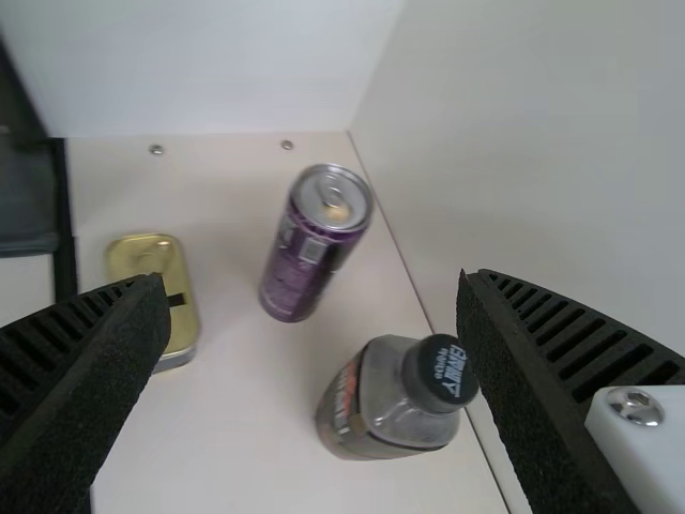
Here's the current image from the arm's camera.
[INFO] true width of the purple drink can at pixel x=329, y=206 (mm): 52
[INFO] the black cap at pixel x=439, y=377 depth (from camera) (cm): 21.5
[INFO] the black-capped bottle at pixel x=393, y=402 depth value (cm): 23.4
